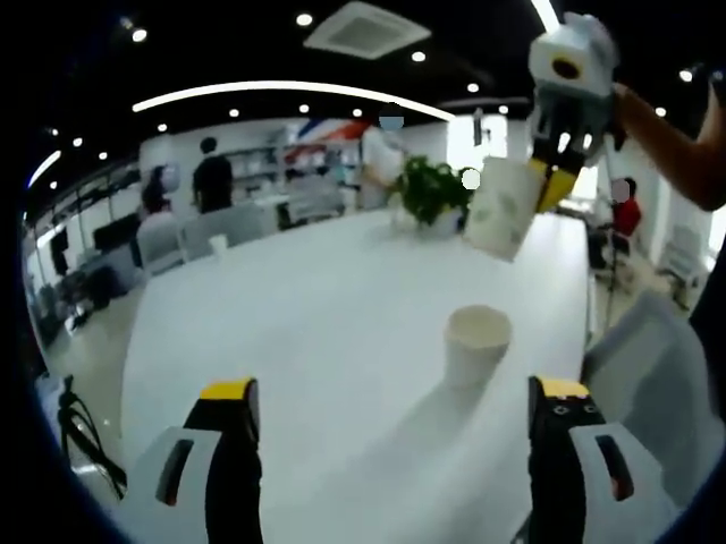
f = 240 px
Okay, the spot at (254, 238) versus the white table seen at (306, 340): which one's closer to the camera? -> the white table seen at (306, 340)
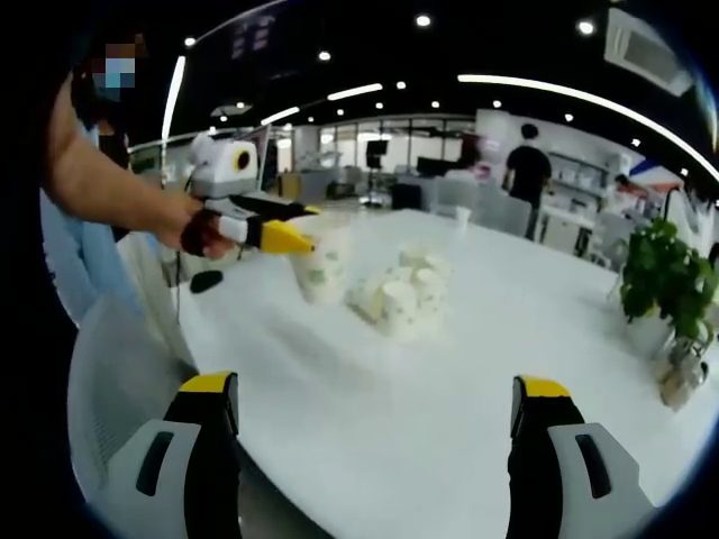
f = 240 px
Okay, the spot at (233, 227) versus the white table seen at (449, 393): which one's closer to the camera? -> the spot at (233, 227)
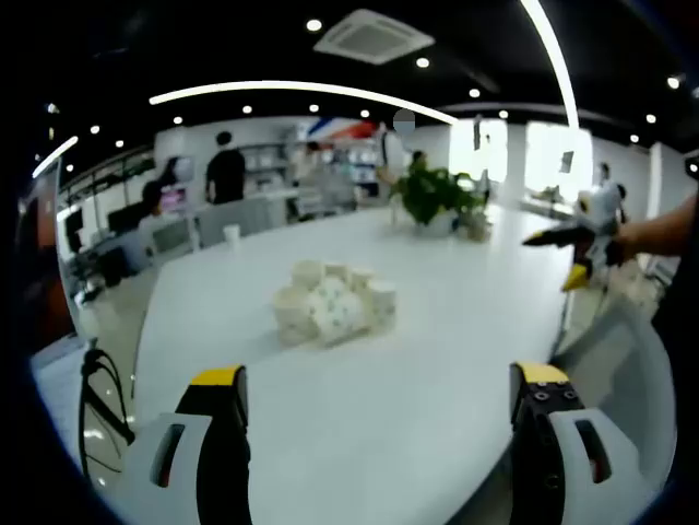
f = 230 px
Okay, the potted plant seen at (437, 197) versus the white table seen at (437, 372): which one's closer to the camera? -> the white table
